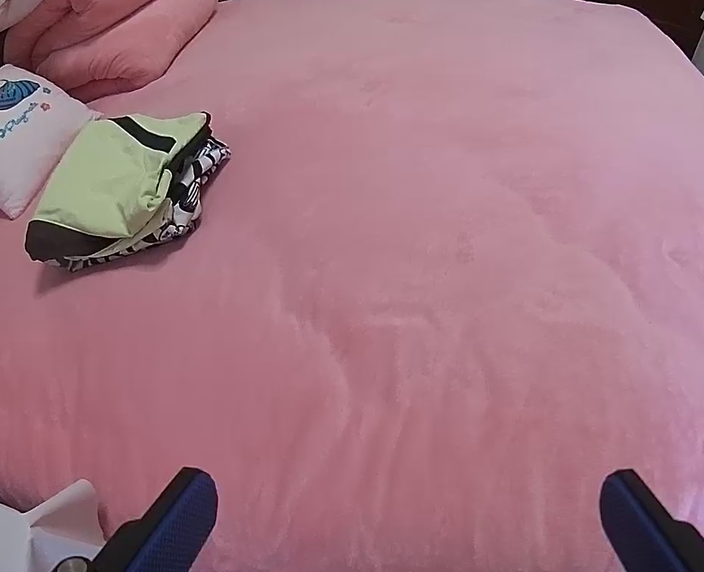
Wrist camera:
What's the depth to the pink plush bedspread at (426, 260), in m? 0.632 metres
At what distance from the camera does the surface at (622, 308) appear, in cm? 55.0 centimetres
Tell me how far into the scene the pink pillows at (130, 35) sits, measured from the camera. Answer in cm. 110.9 centimetres
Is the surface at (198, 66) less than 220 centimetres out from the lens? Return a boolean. True
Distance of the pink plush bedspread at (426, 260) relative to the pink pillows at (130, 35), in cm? 118.2 centimetres
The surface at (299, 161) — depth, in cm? 80.4 centimetres
